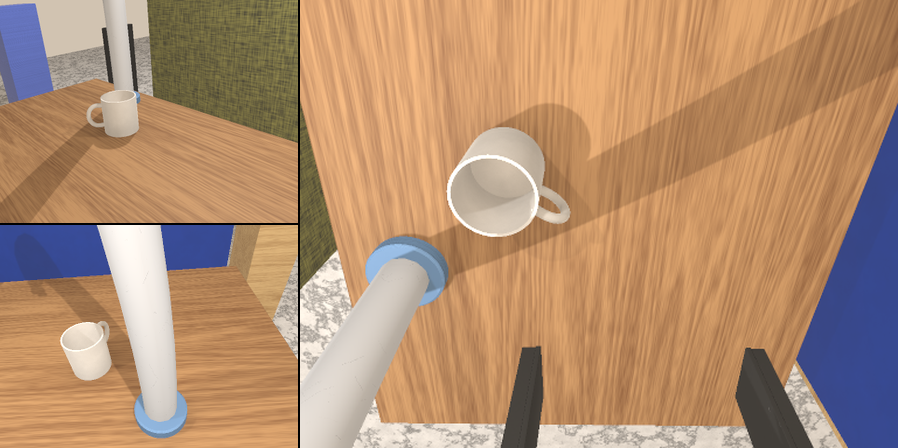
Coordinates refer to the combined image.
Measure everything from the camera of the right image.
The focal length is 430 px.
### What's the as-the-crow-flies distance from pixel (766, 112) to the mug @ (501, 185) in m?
0.291

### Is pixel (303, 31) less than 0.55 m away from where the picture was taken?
yes

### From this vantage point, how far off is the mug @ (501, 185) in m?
0.471

